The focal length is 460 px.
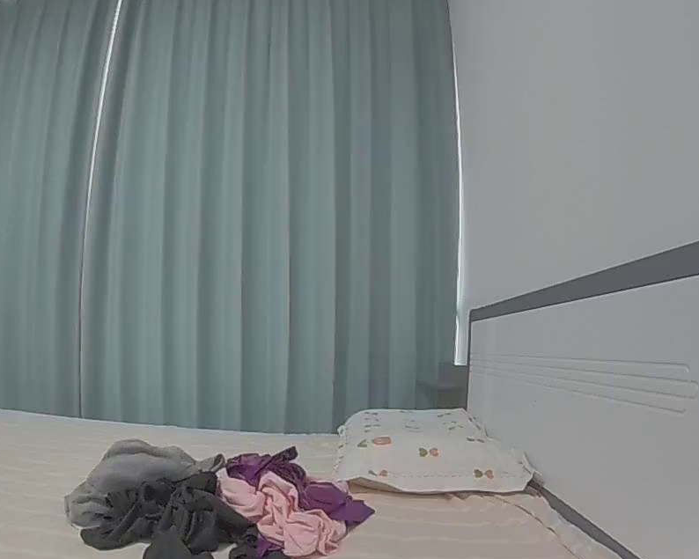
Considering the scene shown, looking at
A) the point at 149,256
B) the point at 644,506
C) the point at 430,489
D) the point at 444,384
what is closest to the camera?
the point at 644,506

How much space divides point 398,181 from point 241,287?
0.823 meters

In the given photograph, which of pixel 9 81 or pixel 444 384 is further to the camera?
pixel 9 81

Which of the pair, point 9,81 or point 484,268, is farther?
point 9,81

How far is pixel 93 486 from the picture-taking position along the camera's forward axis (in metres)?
0.624

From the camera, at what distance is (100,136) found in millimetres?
2042

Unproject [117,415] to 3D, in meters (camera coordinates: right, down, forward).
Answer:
(-1.066, 0.606, 1.860)

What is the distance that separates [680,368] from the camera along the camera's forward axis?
52.5 cm

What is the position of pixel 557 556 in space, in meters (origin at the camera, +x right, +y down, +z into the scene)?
(0.337, 0.411, 0.599)

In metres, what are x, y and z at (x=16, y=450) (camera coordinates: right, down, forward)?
(-0.904, 0.437, 0.977)

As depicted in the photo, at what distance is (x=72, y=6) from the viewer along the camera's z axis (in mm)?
2166

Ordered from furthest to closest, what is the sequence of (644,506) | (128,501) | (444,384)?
(444,384) > (128,501) > (644,506)

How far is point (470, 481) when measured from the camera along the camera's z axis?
890 millimetres

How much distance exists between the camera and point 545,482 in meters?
0.860

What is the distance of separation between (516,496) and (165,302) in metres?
1.630

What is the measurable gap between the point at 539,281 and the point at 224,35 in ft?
6.276

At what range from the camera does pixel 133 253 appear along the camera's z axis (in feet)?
6.447

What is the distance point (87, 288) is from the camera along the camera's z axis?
1.938 m

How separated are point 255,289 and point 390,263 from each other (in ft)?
1.929

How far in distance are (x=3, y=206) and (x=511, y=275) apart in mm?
2388

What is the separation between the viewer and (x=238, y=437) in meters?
1.422

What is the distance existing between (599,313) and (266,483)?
25.29 inches

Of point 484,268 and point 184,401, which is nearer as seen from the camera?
point 484,268
